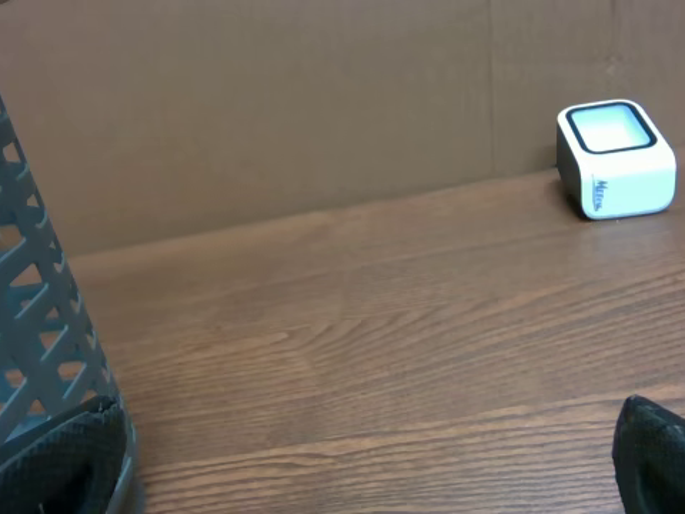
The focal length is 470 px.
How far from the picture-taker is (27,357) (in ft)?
0.64

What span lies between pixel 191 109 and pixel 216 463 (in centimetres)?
44.1

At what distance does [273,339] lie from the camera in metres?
0.41

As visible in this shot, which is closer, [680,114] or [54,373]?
[54,373]

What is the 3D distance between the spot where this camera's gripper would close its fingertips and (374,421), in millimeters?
228

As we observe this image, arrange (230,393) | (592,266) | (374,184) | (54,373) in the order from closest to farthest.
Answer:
(54,373) → (230,393) → (592,266) → (374,184)

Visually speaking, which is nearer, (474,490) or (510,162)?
(474,490)

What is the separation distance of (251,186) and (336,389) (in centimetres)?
37.1

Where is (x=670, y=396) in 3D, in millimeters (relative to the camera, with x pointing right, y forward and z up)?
(204, 277, -87)

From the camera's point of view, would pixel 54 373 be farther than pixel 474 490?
No

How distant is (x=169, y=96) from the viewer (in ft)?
1.92

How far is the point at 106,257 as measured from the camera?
0.64 m

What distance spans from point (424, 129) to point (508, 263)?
237 millimetres

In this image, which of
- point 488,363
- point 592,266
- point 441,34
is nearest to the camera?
point 488,363

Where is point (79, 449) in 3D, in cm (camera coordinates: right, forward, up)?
(-4.5, 8.1, -3.3)

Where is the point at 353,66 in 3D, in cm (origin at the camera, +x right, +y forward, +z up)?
(1.3, 56.0, 23.0)

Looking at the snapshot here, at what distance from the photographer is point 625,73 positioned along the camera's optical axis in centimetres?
55.3

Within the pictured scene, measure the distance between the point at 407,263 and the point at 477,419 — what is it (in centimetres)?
20.6

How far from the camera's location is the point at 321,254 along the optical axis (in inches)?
20.71

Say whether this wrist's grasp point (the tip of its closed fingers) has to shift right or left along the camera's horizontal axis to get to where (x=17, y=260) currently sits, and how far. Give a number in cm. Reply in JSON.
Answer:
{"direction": "left", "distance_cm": 13.6}

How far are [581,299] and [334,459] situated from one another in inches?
9.28

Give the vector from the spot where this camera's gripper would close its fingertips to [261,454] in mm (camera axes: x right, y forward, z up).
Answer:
(-56, 210, -96)

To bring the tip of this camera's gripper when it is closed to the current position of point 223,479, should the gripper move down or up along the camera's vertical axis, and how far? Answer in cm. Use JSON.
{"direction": "down", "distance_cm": 10.7}

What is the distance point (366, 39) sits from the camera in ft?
1.79

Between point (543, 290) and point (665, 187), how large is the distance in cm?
18.7

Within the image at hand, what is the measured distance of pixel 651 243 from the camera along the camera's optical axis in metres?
0.42

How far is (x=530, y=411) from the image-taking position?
289 millimetres
